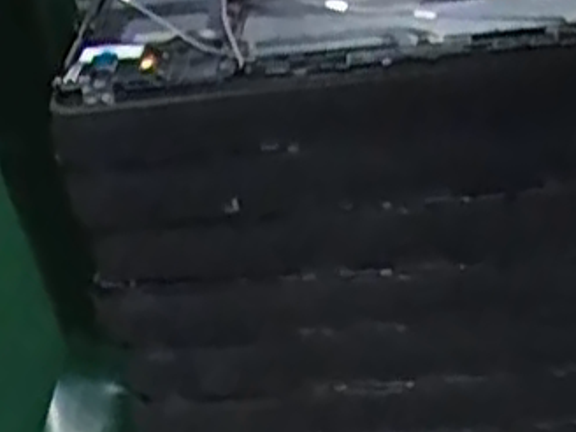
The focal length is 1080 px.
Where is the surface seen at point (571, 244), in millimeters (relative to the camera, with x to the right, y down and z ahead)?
(105, 11, 399)

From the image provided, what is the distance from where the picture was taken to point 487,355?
0.430 metres

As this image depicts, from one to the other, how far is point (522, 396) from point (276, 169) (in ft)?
0.466

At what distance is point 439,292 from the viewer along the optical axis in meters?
0.414

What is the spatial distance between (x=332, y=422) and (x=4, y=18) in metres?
0.217

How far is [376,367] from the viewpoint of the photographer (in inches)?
17.28

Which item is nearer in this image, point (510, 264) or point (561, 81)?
point (561, 81)

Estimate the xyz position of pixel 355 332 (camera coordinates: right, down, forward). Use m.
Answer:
(0.027, 0.047, 0.431)

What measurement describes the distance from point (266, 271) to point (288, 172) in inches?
1.76

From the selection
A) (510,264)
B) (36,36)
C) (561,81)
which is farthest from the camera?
(36,36)

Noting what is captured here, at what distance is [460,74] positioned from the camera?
14.54 inches

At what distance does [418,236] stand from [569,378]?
3.61 inches

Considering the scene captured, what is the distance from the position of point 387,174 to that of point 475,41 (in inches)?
2.26

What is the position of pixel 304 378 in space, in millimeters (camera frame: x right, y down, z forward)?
(7, 67, 443)

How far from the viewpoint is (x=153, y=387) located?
450 mm

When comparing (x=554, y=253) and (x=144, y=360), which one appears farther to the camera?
(x=144, y=360)

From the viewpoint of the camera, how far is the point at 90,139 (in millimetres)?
385

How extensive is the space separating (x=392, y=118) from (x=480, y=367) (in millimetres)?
118

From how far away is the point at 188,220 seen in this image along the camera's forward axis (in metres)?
0.405

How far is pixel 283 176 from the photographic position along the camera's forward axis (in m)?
0.396

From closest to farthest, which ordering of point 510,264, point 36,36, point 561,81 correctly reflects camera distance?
point 561,81, point 510,264, point 36,36

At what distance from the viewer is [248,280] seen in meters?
0.421

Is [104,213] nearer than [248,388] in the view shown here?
Yes
